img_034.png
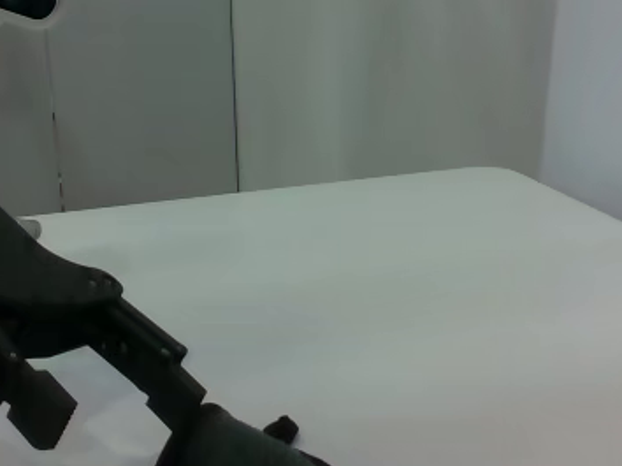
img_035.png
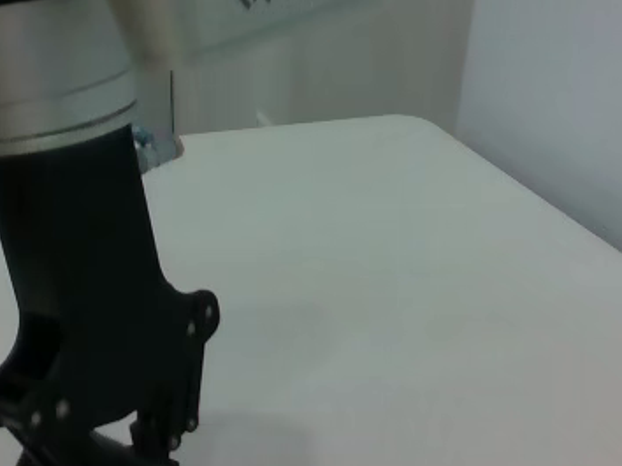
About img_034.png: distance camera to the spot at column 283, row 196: 0.778 m
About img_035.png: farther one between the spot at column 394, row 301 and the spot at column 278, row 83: the spot at column 278, row 83
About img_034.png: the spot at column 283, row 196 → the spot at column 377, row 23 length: 0.421 m
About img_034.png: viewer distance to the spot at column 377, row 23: 1.138 m
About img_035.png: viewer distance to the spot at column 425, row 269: 0.631 m
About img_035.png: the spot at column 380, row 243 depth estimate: 0.657 m
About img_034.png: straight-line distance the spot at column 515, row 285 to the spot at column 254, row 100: 0.925 m
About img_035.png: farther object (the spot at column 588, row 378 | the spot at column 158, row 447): the spot at column 588, row 378
